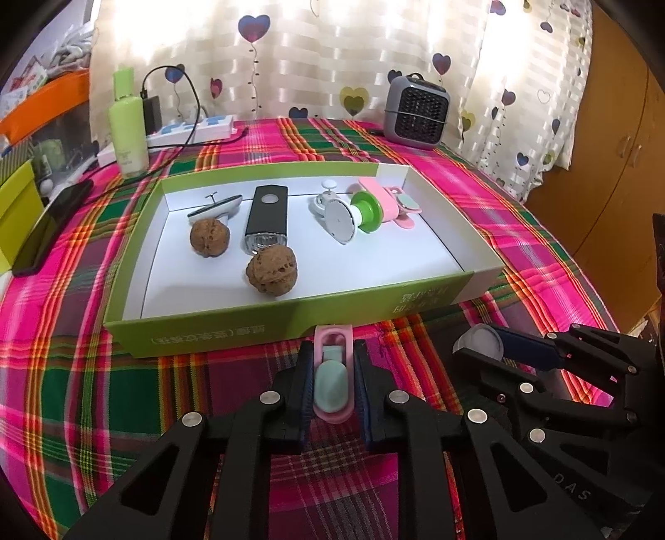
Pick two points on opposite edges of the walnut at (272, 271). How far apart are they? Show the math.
Real span ≈ 2.8 cm
Opposite edges: (249, 281), (296, 262)
Apparent span = sqrt((296 - 249)^2 + (281 - 262)^2) = 51 px
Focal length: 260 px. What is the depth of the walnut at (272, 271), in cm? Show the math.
Distance = focal length * real span / apparent span = 260 * 2.8 / 51 = 14.3 cm
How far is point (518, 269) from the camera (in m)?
0.210
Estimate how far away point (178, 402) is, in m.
0.102
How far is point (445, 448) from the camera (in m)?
0.063
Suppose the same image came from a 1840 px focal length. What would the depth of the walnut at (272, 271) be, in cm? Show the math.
Distance = focal length * real span / apparent span = 1840 * 2.8 / 51 = 101.0 cm
